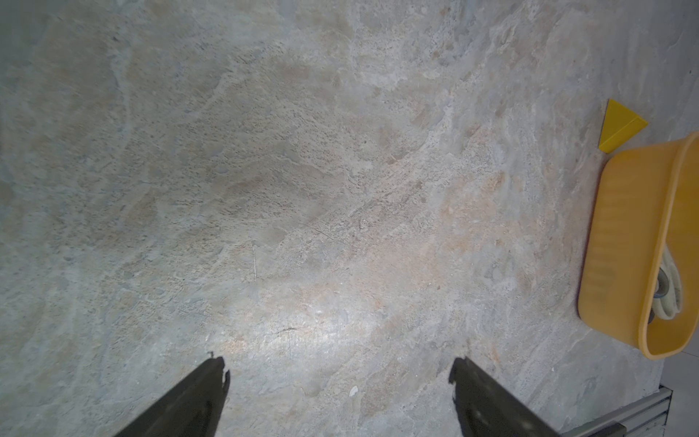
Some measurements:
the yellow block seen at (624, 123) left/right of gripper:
Right.
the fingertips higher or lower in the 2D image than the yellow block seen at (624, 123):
Lower.
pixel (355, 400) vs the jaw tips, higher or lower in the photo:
Lower.
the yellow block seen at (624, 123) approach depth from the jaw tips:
10.0 inches.
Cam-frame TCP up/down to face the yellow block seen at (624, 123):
Up.
